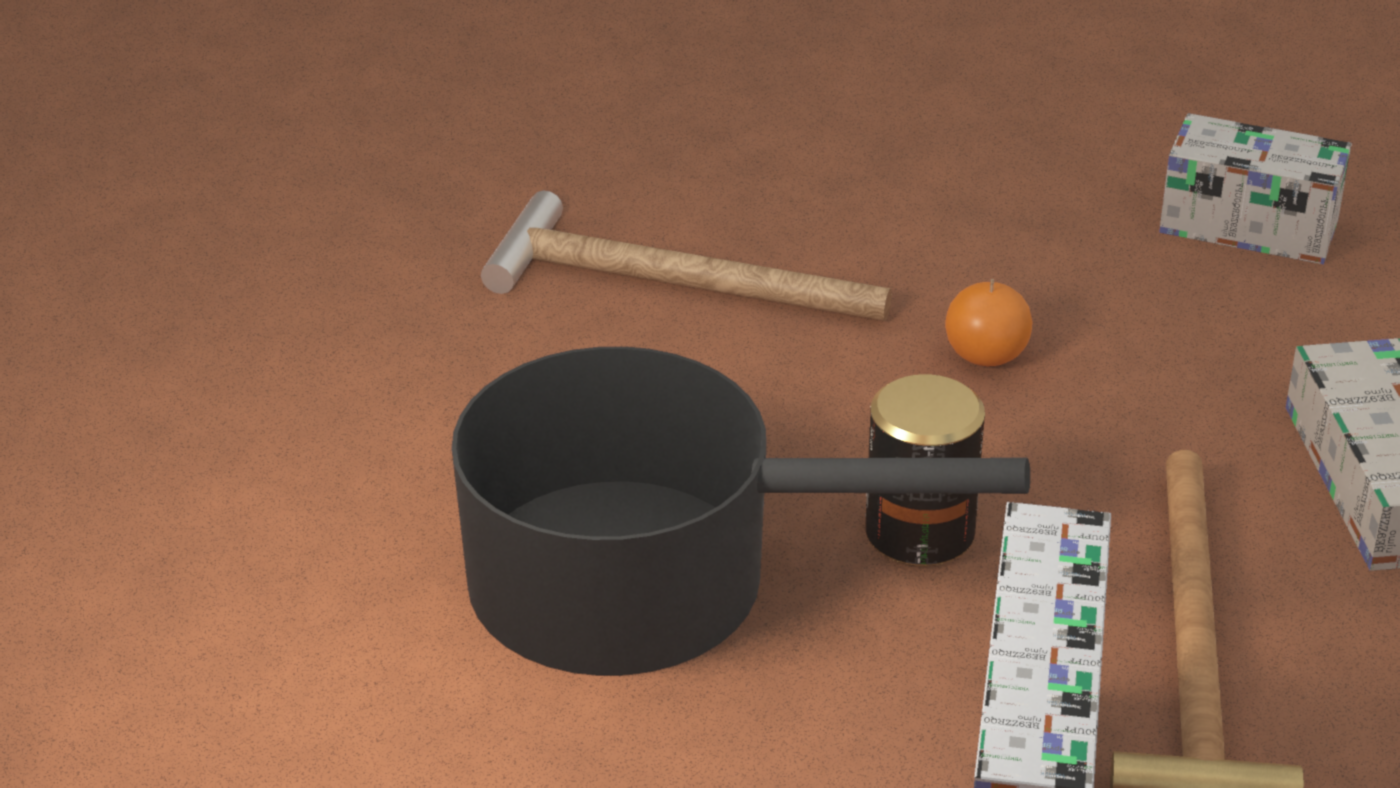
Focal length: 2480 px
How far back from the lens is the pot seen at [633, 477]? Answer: 1.71 m.
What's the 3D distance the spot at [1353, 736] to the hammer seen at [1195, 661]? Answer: 0.10 m.
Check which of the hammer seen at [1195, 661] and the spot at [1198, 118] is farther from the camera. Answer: The spot at [1198, 118].
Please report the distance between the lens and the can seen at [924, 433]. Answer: 1.59 m.
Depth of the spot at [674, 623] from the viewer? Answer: 1.55 m.
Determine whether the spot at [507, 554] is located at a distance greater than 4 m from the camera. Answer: Nope.
